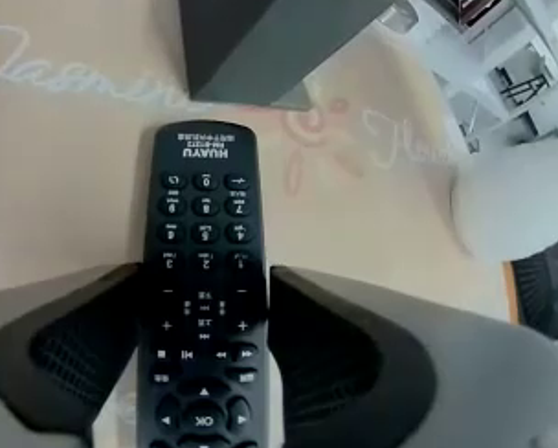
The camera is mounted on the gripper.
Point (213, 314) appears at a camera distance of 107 mm.
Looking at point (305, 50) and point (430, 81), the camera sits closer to point (305, 50).
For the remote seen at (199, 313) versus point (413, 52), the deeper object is point (413, 52).
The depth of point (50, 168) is 97 mm.
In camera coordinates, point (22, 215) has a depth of 88 mm.
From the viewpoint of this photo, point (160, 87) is 134 mm away.
